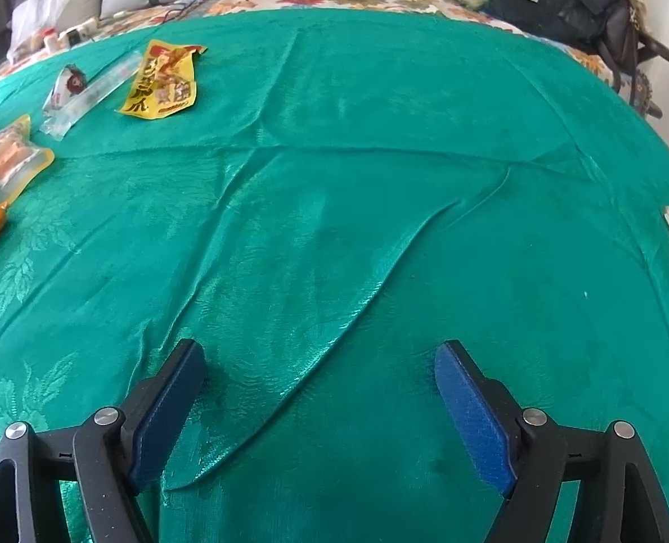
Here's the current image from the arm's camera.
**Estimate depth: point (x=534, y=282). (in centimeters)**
I'd estimate 14.2 centimeters.

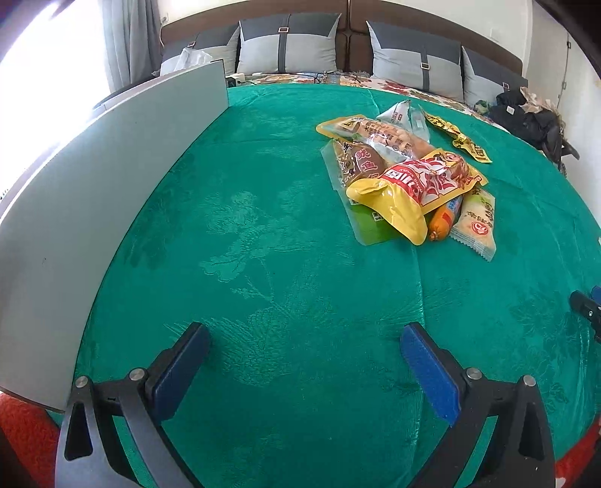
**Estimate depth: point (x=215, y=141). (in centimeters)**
I'd estimate 25.2 centimeters.

